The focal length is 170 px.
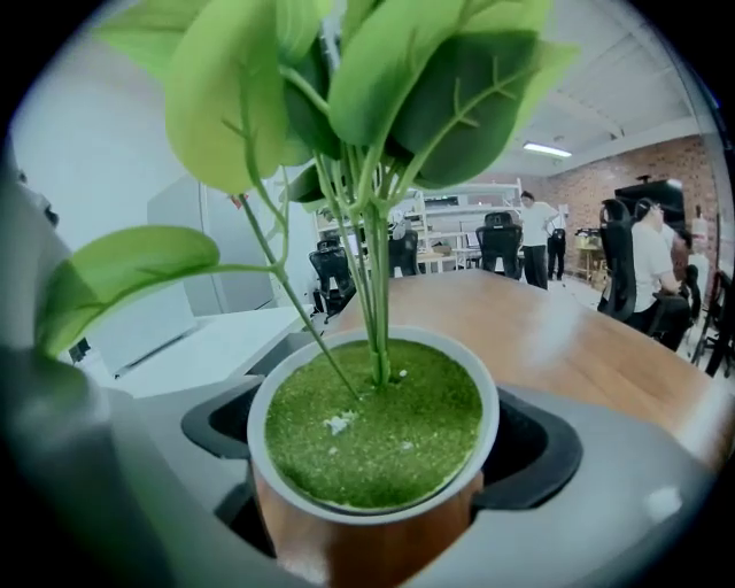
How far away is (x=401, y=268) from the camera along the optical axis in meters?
1.702

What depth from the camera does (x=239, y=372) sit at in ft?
0.729

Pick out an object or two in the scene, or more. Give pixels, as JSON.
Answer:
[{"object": "potted plant", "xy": [373, 442]}]
